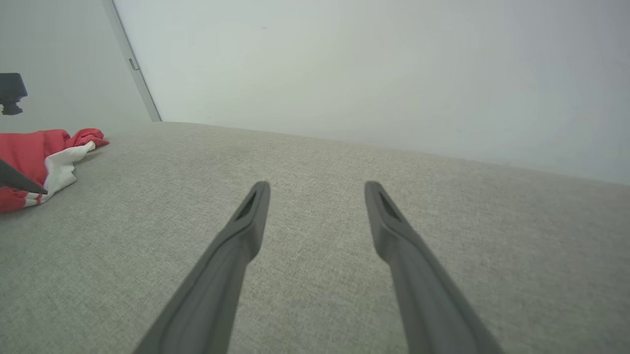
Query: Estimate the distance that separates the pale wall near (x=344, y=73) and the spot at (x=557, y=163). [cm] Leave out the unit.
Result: 41.1
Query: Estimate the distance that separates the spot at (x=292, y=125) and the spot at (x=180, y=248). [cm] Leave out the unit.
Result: 46.9
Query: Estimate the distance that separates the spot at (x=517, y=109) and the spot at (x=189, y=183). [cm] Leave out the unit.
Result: 50.2
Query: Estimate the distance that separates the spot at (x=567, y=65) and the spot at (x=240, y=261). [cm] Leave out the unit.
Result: 50.8
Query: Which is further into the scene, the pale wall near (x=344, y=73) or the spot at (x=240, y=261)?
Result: pale wall near (x=344, y=73)
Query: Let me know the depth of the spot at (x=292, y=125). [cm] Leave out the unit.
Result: 61.1
